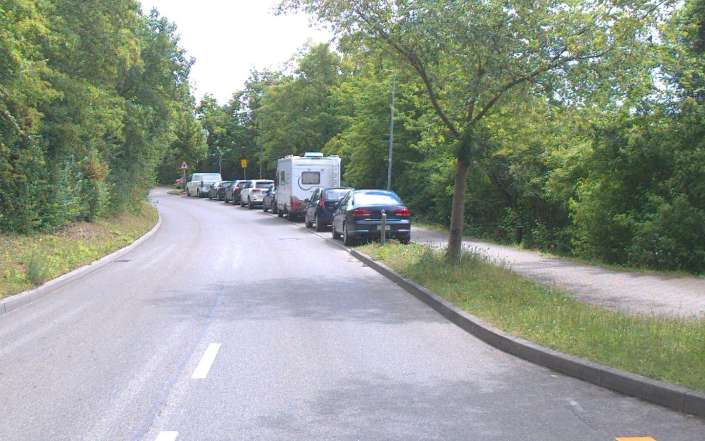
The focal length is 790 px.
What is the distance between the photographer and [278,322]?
9.45 meters

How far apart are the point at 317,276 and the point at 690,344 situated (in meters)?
8.08

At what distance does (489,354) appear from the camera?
7.65m

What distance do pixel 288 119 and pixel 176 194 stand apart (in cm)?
1716

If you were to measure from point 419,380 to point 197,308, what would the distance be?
4.77 metres

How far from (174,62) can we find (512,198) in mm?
12777

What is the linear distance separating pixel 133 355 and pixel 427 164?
25118 millimetres

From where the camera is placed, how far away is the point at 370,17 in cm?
1248

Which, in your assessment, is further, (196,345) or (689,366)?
(196,345)

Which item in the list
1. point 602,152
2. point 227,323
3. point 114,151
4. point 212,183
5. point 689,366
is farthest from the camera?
point 212,183

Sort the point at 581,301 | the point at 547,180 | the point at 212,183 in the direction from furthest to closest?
1. the point at 212,183
2. the point at 547,180
3. the point at 581,301

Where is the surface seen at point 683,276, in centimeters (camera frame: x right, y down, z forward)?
(536, 86, 1305)

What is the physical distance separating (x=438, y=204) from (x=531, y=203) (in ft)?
19.9

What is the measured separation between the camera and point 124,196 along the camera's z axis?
94.4 ft

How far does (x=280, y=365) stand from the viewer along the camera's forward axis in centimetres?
712

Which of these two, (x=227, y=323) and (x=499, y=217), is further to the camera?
(x=499, y=217)

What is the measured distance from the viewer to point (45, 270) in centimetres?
1201

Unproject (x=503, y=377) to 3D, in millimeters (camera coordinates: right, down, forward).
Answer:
(1265, 1255, 6744)

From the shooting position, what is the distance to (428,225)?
95.0 ft

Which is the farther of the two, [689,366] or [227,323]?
[227,323]

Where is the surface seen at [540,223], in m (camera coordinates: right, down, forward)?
(5.56, 0.07, 23.64)

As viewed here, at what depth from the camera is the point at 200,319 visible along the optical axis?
9.67 meters

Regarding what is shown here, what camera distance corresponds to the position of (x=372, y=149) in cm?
3958
